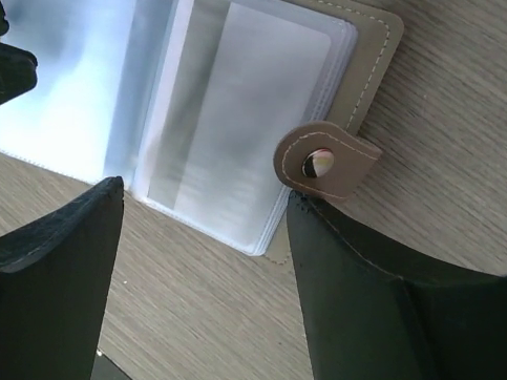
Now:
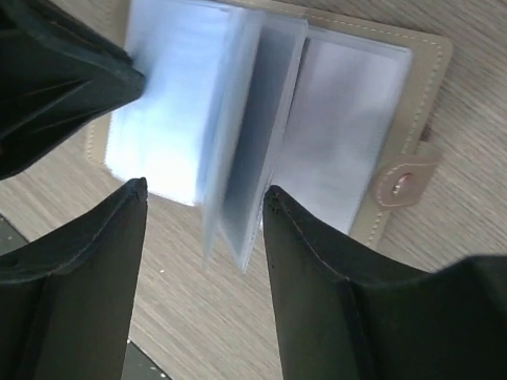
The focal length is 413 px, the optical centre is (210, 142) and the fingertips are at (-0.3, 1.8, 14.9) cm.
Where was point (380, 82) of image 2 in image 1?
[314, 62]
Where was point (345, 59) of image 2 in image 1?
[275, 31]
